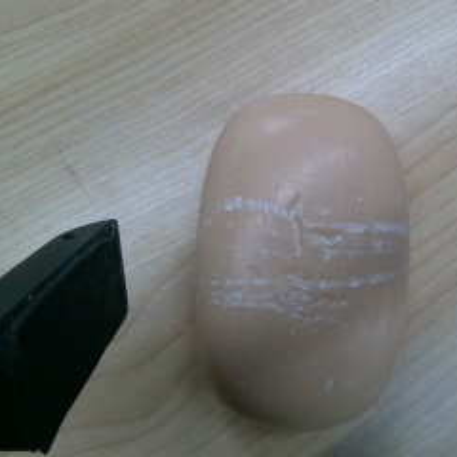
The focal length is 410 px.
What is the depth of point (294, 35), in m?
0.13
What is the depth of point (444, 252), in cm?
13.1
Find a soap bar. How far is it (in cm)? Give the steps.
Location: (301, 258)
Opposite edges: (297, 427), (307, 96)
Span in pixels = sqrt((307 - 297)^2 + (427 - 96)^2) = 331 px
Real span: about 8.8 cm
Distance from the camera = focal length * real span / span in pixels = 410 * 8.8 / 331 = 10.9 cm
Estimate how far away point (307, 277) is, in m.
0.10
